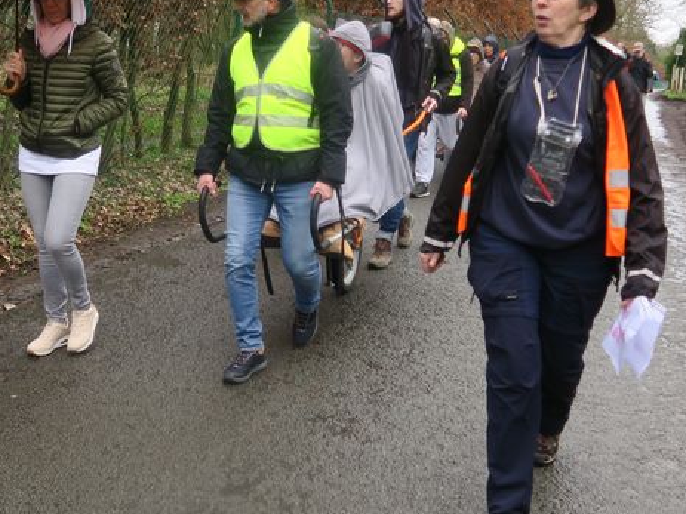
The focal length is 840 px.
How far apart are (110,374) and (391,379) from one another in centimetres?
154

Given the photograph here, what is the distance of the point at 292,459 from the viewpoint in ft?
12.3

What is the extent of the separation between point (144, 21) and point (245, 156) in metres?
5.64

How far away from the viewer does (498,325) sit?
3.19 m

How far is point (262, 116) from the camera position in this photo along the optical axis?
4402 mm

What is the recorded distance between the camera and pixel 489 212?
3.28 m

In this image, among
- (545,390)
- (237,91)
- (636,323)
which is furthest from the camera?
(237,91)

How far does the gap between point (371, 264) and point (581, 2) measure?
4.07 meters

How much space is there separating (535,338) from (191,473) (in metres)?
1.54

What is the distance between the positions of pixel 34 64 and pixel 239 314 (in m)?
1.72

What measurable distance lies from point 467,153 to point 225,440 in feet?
5.60

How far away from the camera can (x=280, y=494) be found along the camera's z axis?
3464 mm

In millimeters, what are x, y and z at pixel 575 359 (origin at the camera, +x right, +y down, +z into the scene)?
(916, 402, 3413)

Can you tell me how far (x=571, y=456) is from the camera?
12.9 feet

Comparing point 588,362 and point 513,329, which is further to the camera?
point 588,362

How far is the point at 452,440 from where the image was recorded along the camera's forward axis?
4024 mm

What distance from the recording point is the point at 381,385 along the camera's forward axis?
4625mm

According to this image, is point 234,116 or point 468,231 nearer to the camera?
point 468,231

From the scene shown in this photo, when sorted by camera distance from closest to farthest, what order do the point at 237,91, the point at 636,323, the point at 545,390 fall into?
the point at 636,323
the point at 545,390
the point at 237,91

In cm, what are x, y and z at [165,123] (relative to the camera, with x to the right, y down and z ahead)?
(-241, -181, 1126)

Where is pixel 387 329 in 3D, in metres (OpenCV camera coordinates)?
(0.29, 0.47, 5.54)

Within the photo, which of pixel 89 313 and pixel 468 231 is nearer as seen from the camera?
pixel 468 231

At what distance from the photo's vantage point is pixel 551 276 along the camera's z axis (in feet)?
10.5
